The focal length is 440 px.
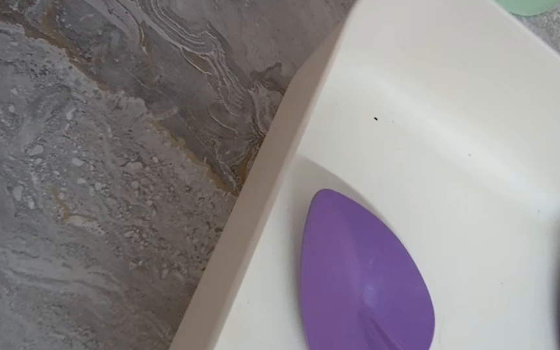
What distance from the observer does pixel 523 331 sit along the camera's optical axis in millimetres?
251

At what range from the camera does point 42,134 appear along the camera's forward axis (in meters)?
0.180

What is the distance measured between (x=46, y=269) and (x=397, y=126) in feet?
0.577

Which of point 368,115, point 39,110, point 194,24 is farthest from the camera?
point 368,115

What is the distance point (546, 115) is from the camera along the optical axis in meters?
0.207

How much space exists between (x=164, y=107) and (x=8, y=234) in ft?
0.249

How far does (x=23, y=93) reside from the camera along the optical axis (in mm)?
179

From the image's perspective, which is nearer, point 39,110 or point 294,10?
point 39,110

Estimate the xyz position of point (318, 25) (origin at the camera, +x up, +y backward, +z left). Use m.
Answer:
(0.076, -0.229, -0.020)

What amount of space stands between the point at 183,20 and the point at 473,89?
0.473 feet

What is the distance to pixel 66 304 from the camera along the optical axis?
0.178 meters

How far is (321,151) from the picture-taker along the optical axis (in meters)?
0.220

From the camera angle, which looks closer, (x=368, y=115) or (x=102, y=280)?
(x=102, y=280)

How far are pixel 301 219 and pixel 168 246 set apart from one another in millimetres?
63

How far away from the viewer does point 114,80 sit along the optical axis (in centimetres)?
19.1

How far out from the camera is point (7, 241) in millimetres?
173

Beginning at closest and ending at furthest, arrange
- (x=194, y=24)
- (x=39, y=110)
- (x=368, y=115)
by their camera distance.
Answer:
(x=39, y=110) < (x=194, y=24) < (x=368, y=115)

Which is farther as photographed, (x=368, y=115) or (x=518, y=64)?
(x=368, y=115)

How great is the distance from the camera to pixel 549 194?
25.9cm

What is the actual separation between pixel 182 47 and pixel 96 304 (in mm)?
110

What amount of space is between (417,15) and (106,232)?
0.155 meters

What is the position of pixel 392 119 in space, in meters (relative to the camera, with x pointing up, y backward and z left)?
(0.029, -0.235, -0.061)

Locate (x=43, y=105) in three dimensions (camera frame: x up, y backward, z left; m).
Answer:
(0.027, -0.181, 0.097)
